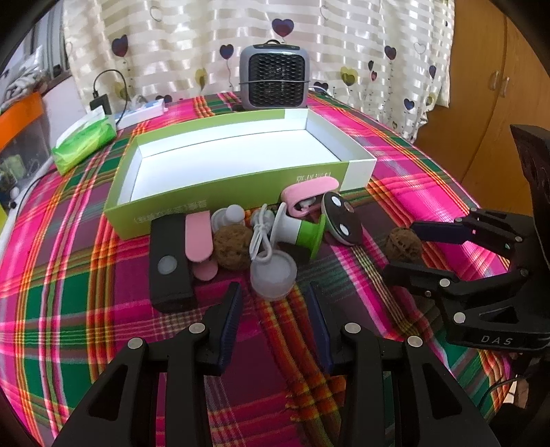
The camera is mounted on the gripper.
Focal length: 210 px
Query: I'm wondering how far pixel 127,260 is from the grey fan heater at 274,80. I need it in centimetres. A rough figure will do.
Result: 33 cm
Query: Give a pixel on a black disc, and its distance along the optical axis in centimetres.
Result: 342,218, 15 cm
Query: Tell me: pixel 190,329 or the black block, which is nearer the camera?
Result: pixel 190,329
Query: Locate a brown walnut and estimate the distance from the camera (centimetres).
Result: 232,248, 12 cm
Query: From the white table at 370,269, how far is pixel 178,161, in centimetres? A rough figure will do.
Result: not in the image
